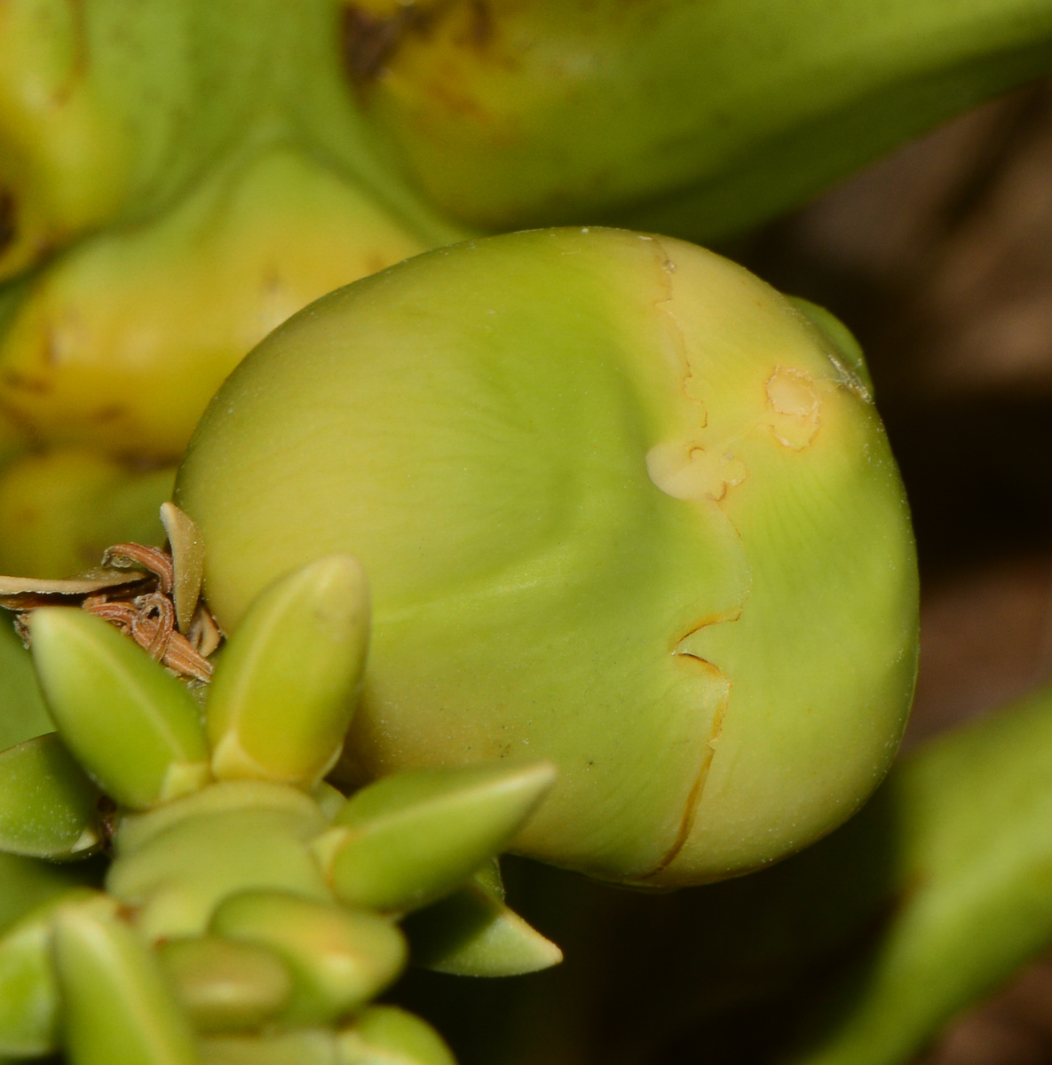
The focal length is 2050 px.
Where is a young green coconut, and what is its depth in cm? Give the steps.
Location: (591, 538)
Edges: (272, 335), (900, 735)
Apparent span = sqrt((900 - 272)^2 + (735 - 335)^2) = 745 px
Physical span: about 3.0 cm
Depth = focal length * physical span / apparent span = 2050 * 3.0 / 745 = 8.3 cm
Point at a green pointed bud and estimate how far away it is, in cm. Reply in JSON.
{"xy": [425, 832], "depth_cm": 6.9}
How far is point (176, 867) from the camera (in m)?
0.070
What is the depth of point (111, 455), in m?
0.110
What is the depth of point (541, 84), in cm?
10.9
